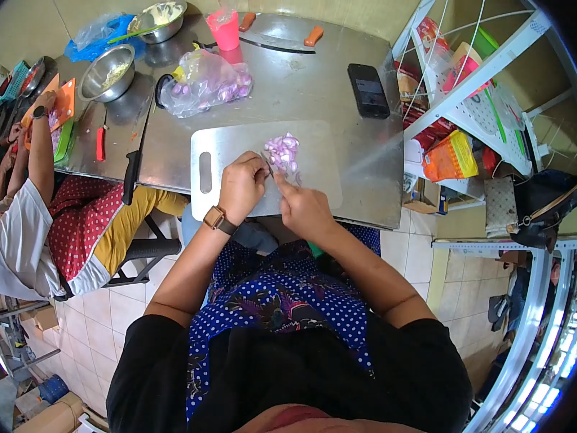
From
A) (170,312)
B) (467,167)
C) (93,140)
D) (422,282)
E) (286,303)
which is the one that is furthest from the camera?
(422,282)

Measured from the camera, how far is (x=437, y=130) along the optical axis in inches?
22.06

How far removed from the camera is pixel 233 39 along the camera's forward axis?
422 millimetres

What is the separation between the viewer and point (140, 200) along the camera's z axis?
592 millimetres

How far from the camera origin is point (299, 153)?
0.427 meters

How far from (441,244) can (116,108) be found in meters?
1.736

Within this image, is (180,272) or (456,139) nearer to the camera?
(180,272)

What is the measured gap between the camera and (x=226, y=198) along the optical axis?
1.099 feet

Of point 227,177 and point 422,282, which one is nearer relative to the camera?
point 227,177

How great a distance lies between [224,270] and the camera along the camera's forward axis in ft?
1.716

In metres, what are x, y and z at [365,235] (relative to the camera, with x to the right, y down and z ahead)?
(0.226, 0.056, 0.617)

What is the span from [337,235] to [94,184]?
34.00 inches

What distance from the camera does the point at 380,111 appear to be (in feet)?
1.447

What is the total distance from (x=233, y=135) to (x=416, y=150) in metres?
0.619

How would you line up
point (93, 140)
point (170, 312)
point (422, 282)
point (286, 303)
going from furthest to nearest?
1. point (422, 282)
2. point (93, 140)
3. point (170, 312)
4. point (286, 303)

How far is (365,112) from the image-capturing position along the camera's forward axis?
445mm

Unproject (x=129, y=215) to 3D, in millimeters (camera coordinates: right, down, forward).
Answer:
(-499, -2, 570)

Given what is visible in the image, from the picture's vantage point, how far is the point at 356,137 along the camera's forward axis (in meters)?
0.440

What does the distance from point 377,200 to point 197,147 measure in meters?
0.387

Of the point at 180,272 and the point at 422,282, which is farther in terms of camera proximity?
the point at 422,282

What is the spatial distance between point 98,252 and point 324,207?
65.6cm

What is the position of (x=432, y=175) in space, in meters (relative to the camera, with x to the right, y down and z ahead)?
(0.537, -0.149, 0.680)

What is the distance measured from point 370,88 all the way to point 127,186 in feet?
1.960
